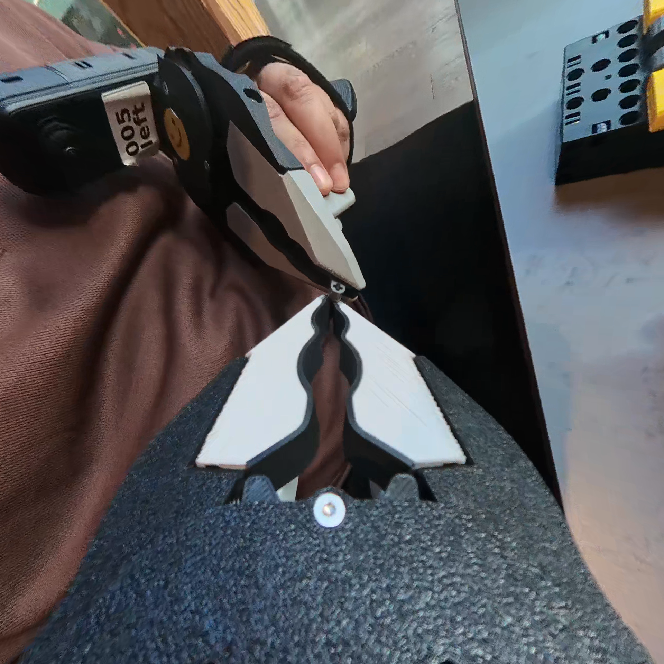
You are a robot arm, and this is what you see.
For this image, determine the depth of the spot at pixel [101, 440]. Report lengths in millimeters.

About 140 mm from the camera.

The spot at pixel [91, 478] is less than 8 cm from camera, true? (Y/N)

N

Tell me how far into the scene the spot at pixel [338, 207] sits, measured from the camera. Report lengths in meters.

That's 0.155 m.

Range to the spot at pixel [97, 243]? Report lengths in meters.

Approximately 0.158 m.

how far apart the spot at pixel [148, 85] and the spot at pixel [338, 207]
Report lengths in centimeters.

That's roughly 12.5 cm.

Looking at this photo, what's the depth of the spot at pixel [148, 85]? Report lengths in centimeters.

The camera is 15.5 cm from the spot at pixel [148, 85].

